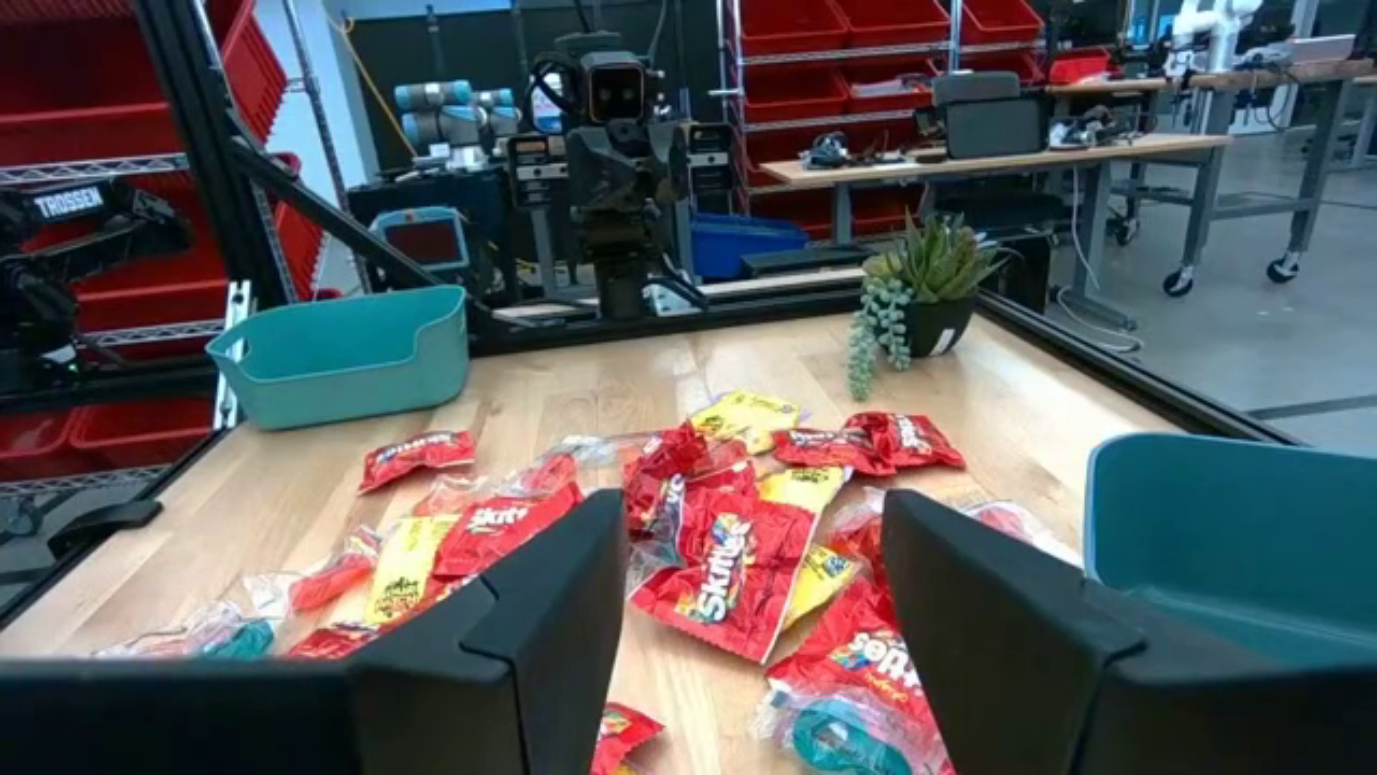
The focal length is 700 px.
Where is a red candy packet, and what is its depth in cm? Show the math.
Position in the image: (442, 448)
Endpoints: (363, 471), (471, 442)
Size in the image = √((471 - 363)² + (471 - 442)²) = 112 px
Real size ≈ 7.8 cm
Distance from the camera = focal length · real size / size in the image = 700 · 7.8 / 112 = 48.8 cm
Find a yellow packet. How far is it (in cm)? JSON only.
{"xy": [414, 541], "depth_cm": 38.9}
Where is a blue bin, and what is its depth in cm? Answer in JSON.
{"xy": [328, 354], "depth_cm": 65.9}
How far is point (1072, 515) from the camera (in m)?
0.39
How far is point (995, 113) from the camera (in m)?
2.40
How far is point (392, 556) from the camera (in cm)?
38.3
